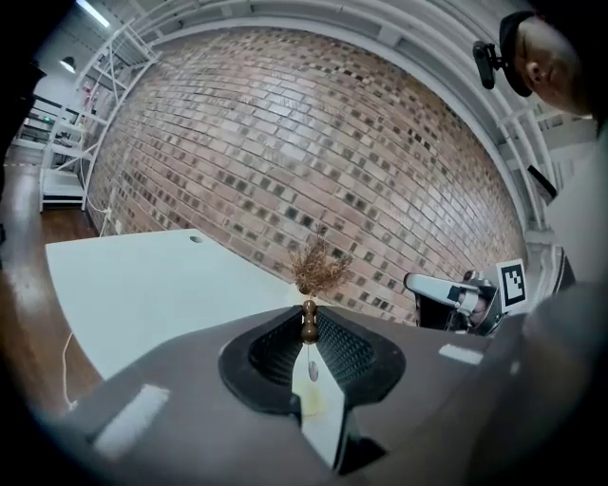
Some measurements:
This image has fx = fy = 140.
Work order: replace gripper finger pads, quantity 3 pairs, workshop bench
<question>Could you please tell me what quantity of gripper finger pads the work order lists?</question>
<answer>3 pairs</answer>
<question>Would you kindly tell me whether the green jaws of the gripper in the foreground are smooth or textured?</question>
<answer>The gripper's jaws are actually black rather than green, and their inner surfaces are textured.</answer>
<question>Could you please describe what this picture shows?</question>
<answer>A fisheye view past black gripper jaws shows a brown, rounded object with dry, twiggy strands near a white table, with a brick wall behind and a person wearing a cap at the upper right.</answer>
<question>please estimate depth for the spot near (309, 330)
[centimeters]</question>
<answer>Approximately 9.6cm.</answer>
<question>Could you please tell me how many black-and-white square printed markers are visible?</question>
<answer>There is one black-and-white square marker, over on the right side.</answer>
